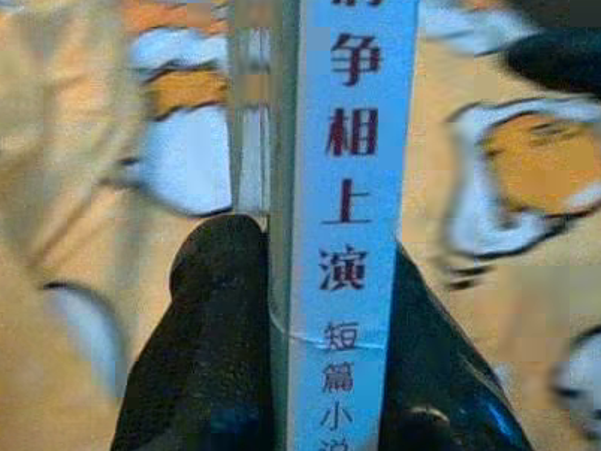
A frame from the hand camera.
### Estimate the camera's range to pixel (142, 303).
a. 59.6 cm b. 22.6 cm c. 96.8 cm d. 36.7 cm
d. 36.7 cm

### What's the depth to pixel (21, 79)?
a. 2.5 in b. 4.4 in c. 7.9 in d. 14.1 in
d. 14.1 in

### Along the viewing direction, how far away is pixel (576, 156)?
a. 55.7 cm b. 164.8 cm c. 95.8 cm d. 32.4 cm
a. 55.7 cm

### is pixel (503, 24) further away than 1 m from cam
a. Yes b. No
b. No

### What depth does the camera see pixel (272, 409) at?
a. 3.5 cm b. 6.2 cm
b. 6.2 cm

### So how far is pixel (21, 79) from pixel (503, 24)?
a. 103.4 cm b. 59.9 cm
b. 59.9 cm

